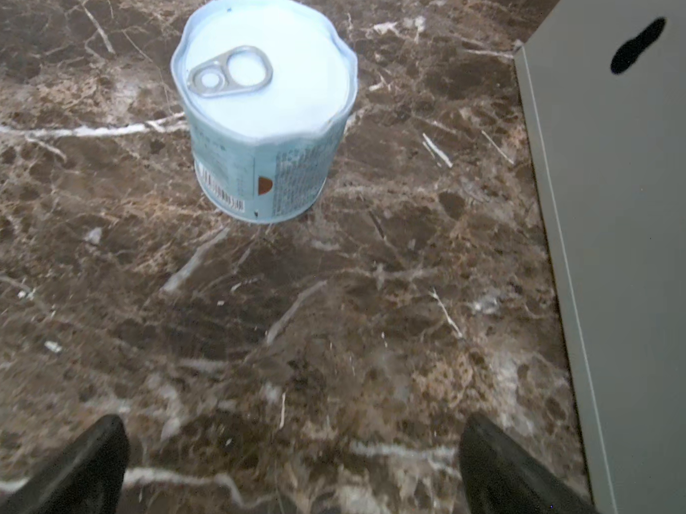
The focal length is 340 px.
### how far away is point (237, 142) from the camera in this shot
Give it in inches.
4.6 inches

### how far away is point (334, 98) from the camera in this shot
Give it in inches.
5.2 inches

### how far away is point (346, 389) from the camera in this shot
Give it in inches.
6.2 inches

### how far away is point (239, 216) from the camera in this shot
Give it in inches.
6.6 inches

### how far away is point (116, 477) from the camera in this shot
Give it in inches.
3.3 inches

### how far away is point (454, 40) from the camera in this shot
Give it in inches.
10.1 inches

